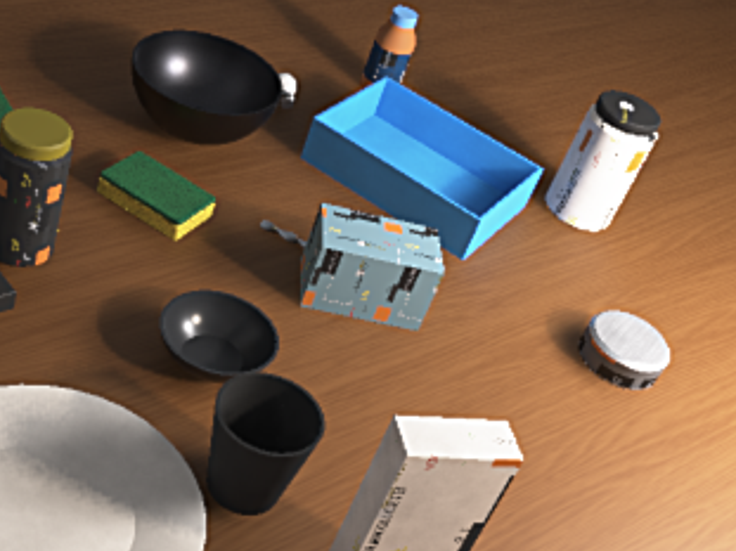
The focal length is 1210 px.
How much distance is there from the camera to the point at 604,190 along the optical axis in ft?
4.51

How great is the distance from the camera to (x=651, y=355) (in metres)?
1.21

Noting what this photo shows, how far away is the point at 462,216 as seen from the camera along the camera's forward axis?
1.27 m

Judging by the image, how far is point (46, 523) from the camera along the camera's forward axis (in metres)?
0.86

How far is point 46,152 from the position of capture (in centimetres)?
99.1

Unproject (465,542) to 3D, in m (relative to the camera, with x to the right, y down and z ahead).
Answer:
(0.069, 0.192, 0.867)

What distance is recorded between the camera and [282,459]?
87.8cm

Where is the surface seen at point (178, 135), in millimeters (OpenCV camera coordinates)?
(-200, -148, 1269)

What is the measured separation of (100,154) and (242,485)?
1.549 ft

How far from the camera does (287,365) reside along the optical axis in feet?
3.54

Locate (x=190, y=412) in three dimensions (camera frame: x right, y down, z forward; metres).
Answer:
(-0.148, 0.114, 0.997)

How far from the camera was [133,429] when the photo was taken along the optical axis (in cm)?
94.3

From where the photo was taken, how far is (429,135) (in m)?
1.44

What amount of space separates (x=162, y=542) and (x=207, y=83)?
0.65m
